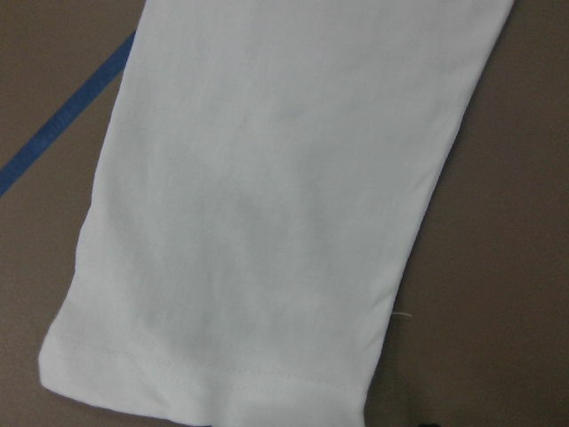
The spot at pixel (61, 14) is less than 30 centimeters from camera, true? yep
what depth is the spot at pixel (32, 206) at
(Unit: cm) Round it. I'd estimate 19 centimeters.
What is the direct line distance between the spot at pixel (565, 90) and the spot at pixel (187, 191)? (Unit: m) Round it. About 0.17 meters, straight-line.
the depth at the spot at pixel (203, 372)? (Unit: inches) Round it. It's about 6 inches away.
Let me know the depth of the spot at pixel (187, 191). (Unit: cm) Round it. Maybe 18 centimeters.
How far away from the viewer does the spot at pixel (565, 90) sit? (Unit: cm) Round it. I'd estimate 17 centimeters.
